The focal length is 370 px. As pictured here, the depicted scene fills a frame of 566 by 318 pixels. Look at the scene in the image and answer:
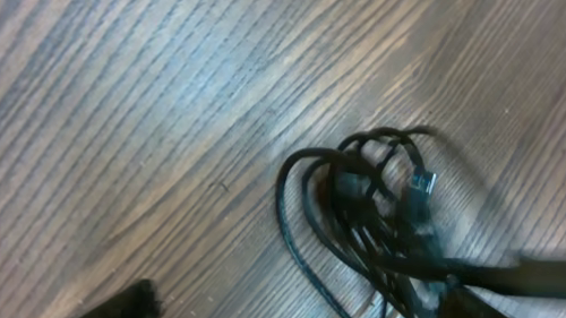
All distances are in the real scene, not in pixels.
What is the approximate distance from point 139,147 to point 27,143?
0.056 m

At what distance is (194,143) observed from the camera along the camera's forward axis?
0.214 meters

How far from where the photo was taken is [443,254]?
0.796ft

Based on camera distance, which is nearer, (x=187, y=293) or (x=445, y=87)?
(x=187, y=293)

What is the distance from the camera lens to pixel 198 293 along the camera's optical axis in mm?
217

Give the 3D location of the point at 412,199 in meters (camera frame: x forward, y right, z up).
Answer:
(0.237, 0.085, -0.027)

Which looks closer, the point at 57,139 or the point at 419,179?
the point at 57,139

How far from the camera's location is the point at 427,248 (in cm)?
24.0

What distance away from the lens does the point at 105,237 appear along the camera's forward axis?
208mm

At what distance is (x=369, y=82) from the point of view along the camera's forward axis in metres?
0.230

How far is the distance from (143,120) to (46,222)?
75mm

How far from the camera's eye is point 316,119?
22.5 centimetres

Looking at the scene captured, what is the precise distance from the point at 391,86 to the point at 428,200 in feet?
0.261

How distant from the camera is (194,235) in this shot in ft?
0.707

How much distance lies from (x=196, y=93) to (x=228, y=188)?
0.188 ft

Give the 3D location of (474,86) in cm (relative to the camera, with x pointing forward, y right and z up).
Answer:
(24.2, 12.9, 4.9)

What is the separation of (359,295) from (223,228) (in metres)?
0.098

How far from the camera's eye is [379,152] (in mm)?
233

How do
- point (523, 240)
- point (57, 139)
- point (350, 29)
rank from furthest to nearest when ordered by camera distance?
point (523, 240) → point (350, 29) → point (57, 139)

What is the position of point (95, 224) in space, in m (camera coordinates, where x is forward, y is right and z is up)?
(0.207, -0.103, -0.036)

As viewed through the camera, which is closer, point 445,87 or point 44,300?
point 44,300

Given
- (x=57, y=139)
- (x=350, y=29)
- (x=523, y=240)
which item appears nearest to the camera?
(x=57, y=139)

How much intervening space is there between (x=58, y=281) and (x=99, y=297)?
0.023 metres
